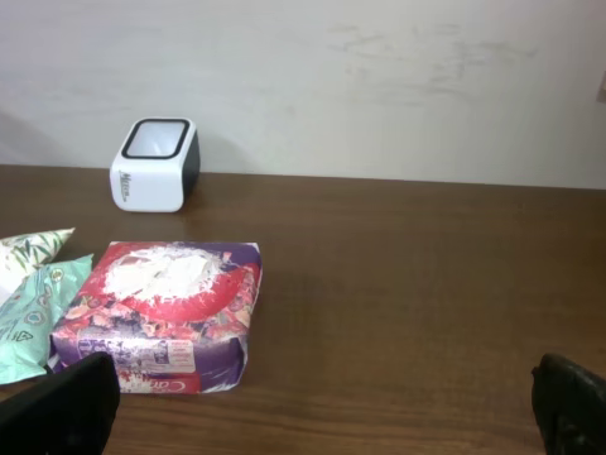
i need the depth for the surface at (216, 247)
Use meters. 0.35 meters or so.
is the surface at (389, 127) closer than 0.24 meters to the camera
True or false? false
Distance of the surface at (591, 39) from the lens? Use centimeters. 49 centimeters, roughly.
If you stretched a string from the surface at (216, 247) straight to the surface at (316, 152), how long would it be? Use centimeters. About 31 centimeters apart.
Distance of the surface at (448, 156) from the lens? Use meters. It's 0.59 meters away.
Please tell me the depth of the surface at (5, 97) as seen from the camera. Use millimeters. 624 millimeters or so.
